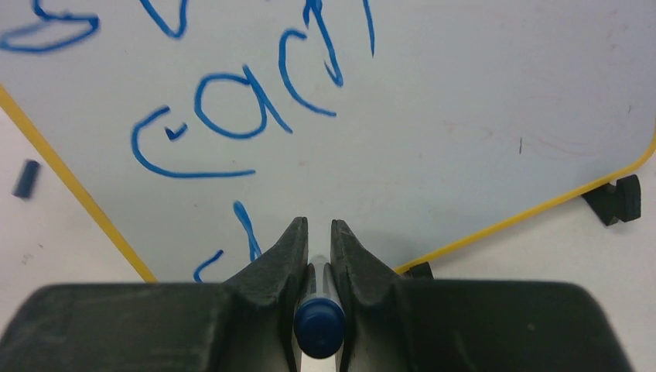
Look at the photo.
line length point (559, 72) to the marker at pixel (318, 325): 19.2 cm
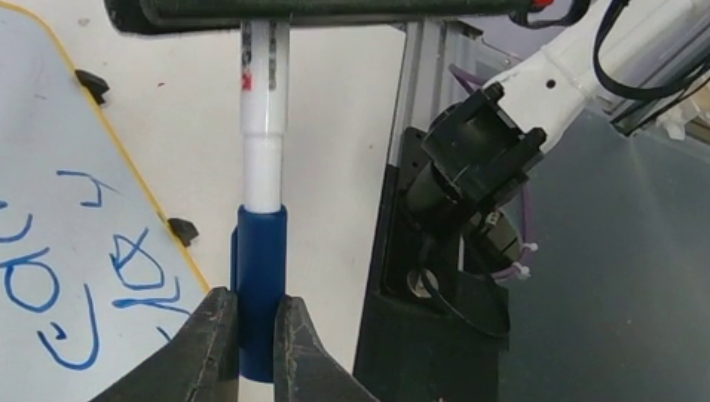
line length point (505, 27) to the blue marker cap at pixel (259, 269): 74.7 cm
